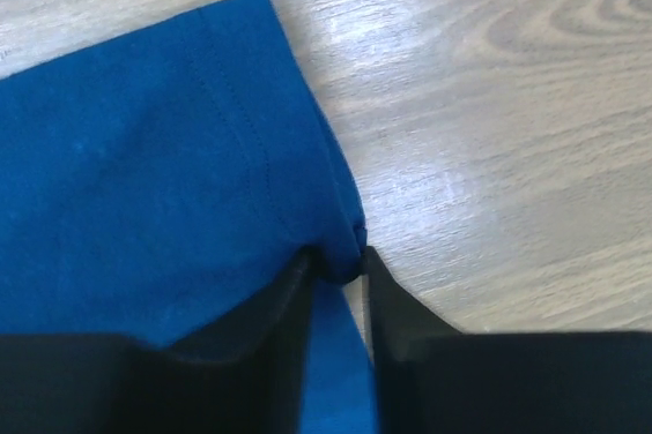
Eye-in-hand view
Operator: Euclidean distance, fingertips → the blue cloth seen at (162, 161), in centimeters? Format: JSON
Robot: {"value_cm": 6.2}
